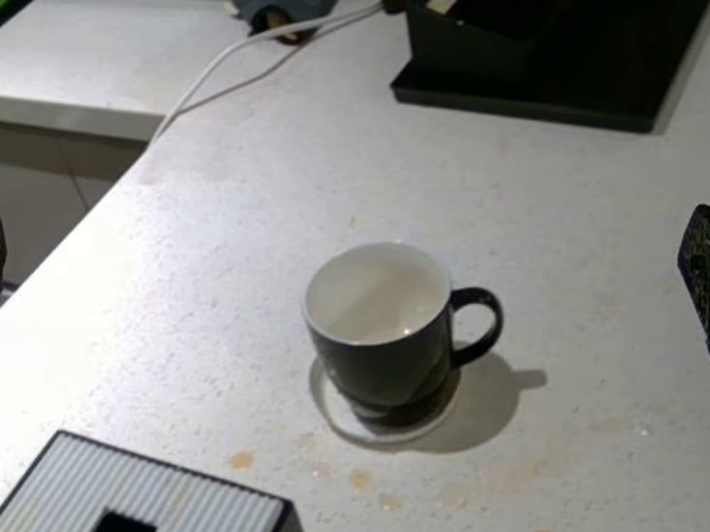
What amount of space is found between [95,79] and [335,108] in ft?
1.025

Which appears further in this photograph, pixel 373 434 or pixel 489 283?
pixel 489 283

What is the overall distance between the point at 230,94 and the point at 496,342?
18.25 inches

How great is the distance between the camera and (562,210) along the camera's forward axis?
2.395ft

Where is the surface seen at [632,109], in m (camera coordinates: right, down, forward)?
(0.227, -0.130, 0.786)

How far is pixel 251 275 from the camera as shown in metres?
0.728

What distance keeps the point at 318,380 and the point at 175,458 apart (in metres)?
0.112

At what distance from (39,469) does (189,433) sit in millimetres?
207

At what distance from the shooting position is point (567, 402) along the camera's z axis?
0.594m

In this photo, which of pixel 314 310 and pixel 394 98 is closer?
pixel 314 310

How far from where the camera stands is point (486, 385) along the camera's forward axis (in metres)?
0.613

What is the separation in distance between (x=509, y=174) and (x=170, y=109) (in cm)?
37.2

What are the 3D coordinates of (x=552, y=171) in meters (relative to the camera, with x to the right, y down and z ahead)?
(0.158, -0.077, 0.766)

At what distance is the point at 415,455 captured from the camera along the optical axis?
581 mm

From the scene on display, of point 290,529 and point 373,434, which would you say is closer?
point 290,529

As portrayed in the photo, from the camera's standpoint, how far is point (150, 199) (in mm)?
822

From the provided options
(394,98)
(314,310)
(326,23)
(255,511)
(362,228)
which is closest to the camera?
(255,511)

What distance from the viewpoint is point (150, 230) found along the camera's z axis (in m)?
0.787

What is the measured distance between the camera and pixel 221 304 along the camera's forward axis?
708 mm

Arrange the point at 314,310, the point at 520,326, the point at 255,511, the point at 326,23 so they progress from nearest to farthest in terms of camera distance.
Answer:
the point at 255,511
the point at 314,310
the point at 520,326
the point at 326,23

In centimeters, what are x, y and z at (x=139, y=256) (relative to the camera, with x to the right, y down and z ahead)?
(-18.6, -0.8, 76.3)

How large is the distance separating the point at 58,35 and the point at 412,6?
523mm

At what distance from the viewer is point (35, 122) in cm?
104.7
